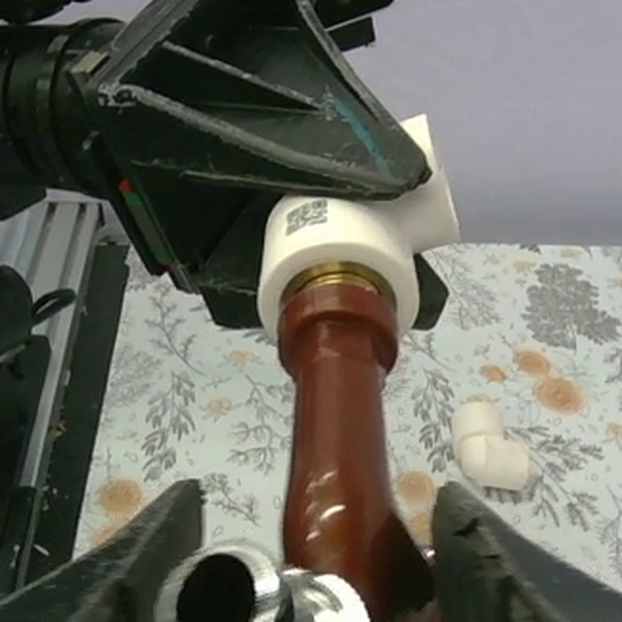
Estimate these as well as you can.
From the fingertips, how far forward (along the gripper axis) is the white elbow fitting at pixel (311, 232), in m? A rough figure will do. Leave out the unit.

0.06

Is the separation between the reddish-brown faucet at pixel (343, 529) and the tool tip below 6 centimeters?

yes

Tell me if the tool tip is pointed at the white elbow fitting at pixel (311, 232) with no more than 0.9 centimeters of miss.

no

